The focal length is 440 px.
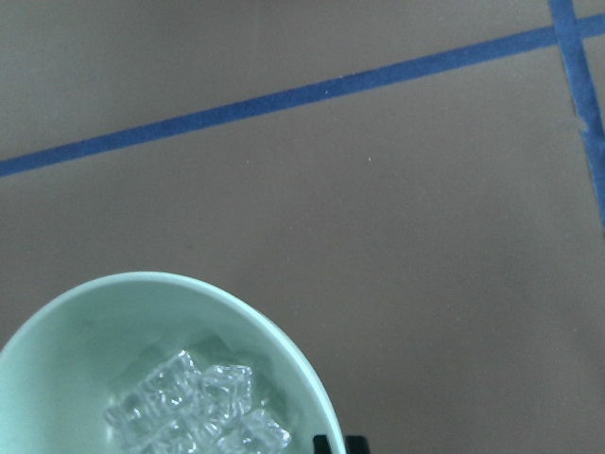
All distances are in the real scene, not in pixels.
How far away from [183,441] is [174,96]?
0.581 feet

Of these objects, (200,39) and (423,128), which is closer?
(423,128)

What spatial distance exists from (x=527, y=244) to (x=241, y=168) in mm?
144

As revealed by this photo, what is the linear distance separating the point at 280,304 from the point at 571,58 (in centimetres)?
18.0

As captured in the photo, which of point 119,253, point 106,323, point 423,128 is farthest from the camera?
point 119,253

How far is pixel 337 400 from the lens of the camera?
209mm

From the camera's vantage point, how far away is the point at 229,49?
0.241m

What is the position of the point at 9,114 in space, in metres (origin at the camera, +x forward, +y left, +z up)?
(0.271, 0.183, 0.069)

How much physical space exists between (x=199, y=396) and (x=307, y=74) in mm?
167

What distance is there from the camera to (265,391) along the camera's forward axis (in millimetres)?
198

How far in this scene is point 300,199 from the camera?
22.4 cm

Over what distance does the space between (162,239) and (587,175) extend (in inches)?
8.30

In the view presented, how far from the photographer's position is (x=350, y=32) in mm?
227

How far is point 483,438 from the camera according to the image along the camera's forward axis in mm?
193

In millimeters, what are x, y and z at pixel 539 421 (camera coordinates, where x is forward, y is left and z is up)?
(189, -102, -85)

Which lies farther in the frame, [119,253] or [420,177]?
[119,253]

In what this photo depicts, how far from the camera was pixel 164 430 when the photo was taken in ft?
0.641

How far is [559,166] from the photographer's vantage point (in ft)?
0.648

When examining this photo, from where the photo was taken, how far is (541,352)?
0.628 ft

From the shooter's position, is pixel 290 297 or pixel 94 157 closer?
pixel 290 297

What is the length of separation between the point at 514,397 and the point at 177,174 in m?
0.199

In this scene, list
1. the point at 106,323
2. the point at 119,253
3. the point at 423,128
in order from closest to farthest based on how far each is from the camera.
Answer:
the point at 106,323
the point at 423,128
the point at 119,253

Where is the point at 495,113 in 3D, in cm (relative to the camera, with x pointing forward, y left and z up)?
(20.6, -9.1, 5.3)
